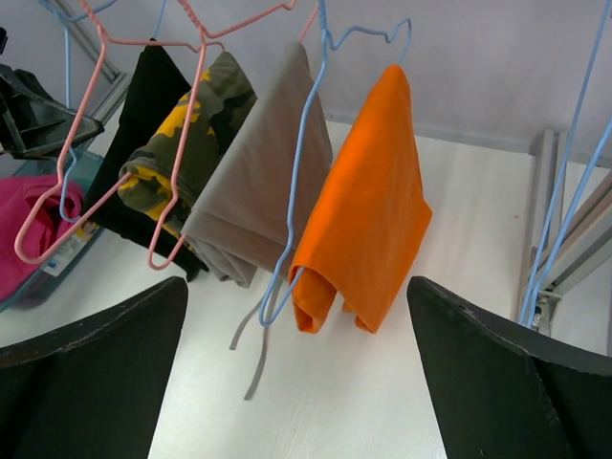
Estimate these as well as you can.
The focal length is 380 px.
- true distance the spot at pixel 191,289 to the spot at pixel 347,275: 39 centimetres
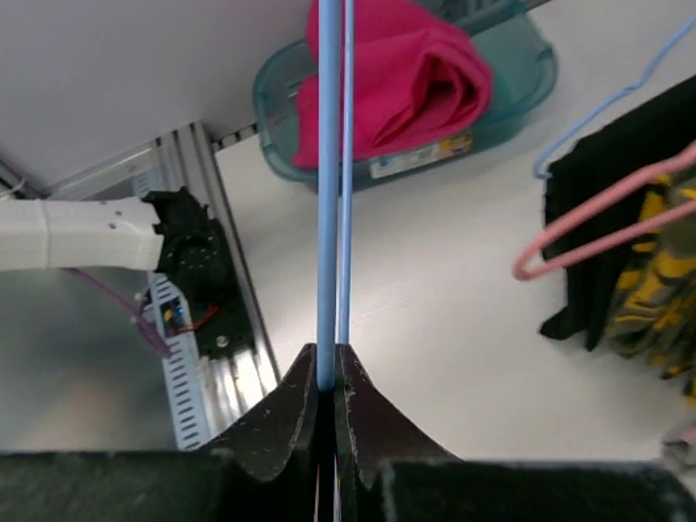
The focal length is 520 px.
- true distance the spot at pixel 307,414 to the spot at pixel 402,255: 53 centimetres
